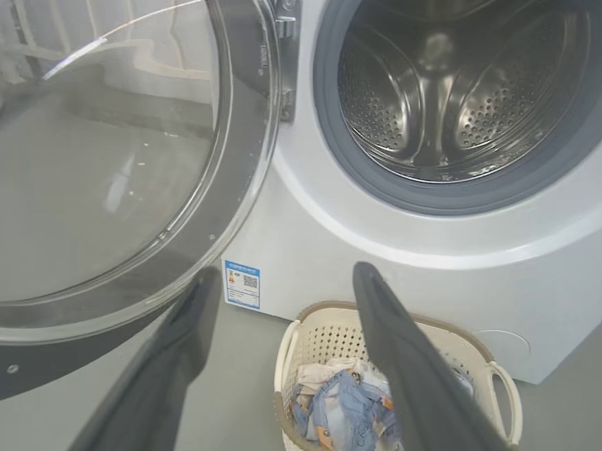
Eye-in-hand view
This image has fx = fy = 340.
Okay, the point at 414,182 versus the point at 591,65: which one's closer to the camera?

The point at 591,65.

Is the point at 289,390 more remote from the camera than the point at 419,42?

No.

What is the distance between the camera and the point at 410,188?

Roughly 17.6 inches.

